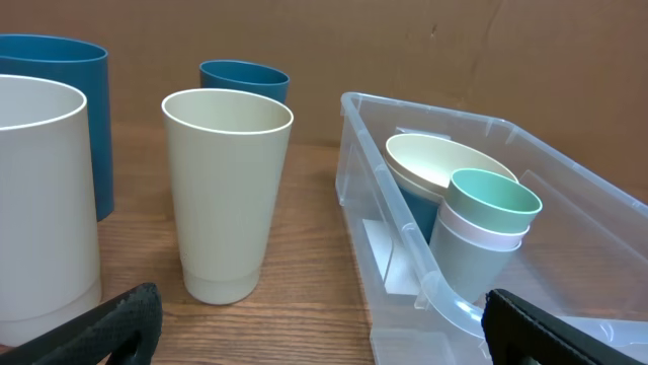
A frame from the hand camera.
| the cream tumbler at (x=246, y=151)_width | 7 centimetres. |
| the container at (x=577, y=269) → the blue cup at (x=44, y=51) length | 58 centimetres. |
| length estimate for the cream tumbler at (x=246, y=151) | 18 centimetres. |
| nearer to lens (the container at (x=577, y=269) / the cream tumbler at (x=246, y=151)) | The cream tumbler. |
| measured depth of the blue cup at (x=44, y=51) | 30 centimetres. |
